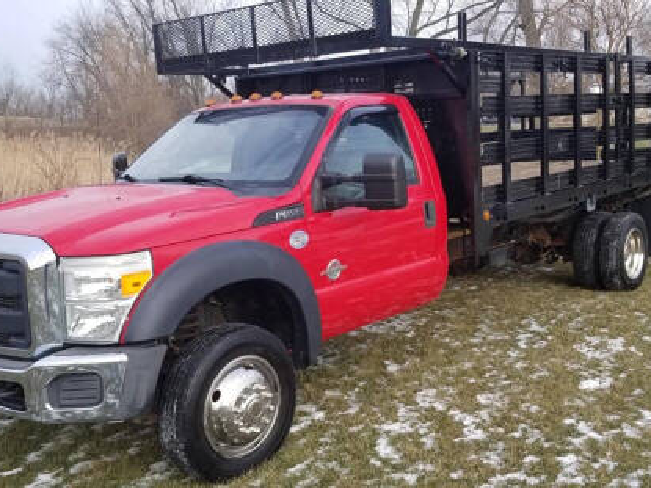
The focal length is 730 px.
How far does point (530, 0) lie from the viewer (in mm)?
20763

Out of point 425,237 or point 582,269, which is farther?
point 582,269

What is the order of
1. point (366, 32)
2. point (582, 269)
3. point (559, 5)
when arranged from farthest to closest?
point (559, 5), point (582, 269), point (366, 32)

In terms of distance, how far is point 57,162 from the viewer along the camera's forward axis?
11.9 m

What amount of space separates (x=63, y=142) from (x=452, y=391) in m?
10.0

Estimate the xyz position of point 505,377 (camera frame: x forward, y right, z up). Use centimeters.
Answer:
(482, 120, -88)

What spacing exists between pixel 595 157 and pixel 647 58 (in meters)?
1.22

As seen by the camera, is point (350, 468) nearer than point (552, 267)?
Yes

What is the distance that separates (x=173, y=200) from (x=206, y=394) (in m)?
1.03

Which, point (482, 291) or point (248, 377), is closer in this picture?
point (248, 377)

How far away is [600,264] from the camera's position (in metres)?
6.74

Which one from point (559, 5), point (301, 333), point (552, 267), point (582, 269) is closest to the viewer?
point (301, 333)

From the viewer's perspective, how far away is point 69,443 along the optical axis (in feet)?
13.8

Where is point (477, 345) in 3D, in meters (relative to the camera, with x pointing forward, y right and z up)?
(5.50, 1.15, -0.77)

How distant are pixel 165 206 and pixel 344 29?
213 centimetres

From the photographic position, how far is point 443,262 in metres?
5.06

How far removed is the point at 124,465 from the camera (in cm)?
385

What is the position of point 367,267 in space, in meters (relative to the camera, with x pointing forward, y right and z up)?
(4.47, 0.26, -0.14)

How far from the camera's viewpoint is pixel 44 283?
322 cm

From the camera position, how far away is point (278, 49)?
5713mm

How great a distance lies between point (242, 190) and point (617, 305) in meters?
3.97

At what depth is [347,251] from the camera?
14.2 feet

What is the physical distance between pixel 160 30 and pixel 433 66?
99.6 inches
